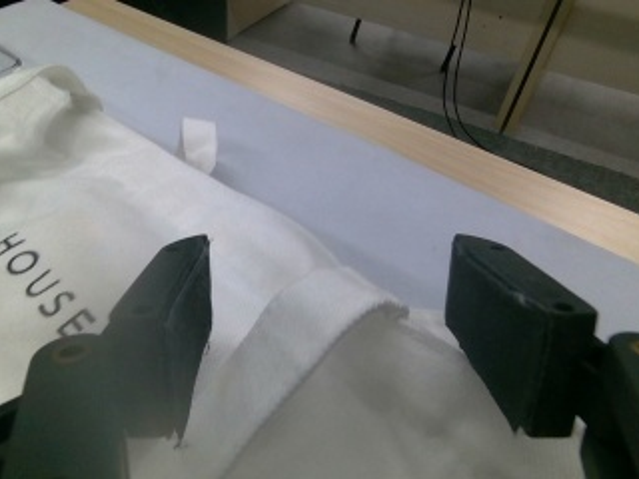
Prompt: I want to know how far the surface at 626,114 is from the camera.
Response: 1555 millimetres.

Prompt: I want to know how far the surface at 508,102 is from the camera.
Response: 1408 millimetres.

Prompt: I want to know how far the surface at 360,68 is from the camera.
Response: 1704 millimetres.

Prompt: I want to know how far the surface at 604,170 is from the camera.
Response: 1381 millimetres.

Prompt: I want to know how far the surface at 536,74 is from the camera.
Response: 1308 millimetres.

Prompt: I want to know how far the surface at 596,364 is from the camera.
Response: 70 millimetres.

